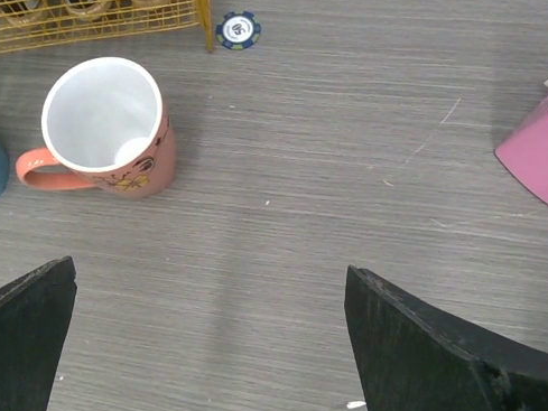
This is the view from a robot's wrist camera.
distance camera to the point at 440,130 (centimetres):
41
camera proximity the point at 335,156 vs the point at 85,92:
point at 85,92
measured depth of the point at 438,140 (centimetres):
41
the point at 207,85-the point at 30,321 closer to camera:
point at 30,321
the point at 239,114 depth (from camera) (centimetres):
42
the point at 30,321 to the point at 335,156 dist (centimetres):
32
